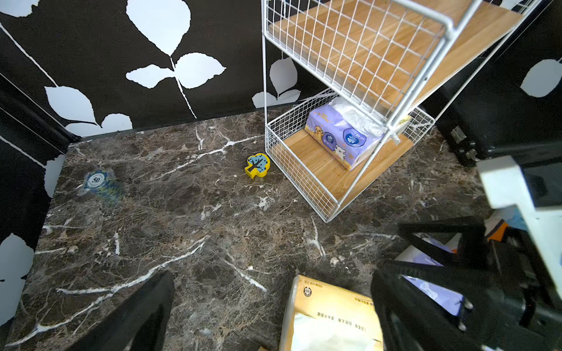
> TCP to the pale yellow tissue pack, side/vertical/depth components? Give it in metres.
right: 0.070 m; down: 0.186 m; forward: 0.082 m
